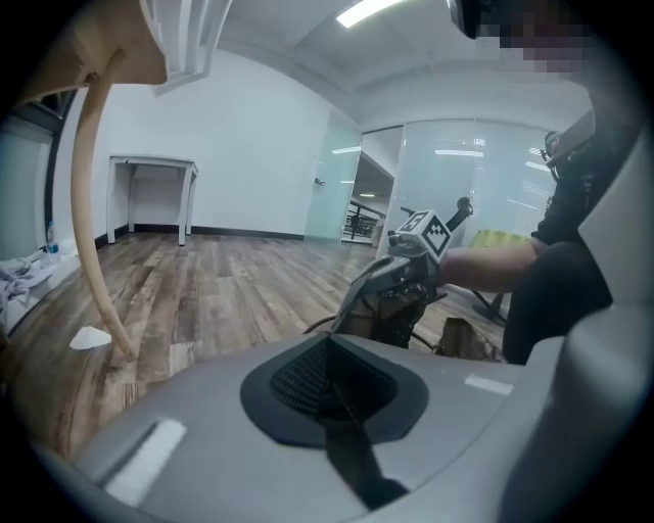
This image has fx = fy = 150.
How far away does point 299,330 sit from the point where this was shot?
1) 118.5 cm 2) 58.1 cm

2

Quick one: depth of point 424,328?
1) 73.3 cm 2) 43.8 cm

1

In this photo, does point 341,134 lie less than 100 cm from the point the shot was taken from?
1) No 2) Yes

1

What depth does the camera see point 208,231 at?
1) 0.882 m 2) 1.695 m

2

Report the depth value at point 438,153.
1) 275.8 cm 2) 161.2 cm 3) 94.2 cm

2

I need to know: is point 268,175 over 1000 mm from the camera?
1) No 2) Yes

2

